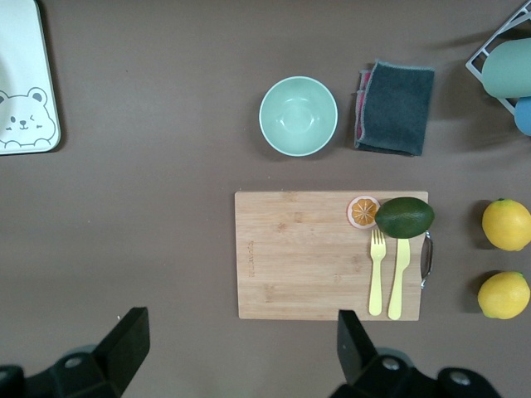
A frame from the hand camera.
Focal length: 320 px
Along where the gripper points, the separation between its tips and the cutting board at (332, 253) is 39.5 centimetres.
To bring the tool in line with the cutting board, nudge it right.
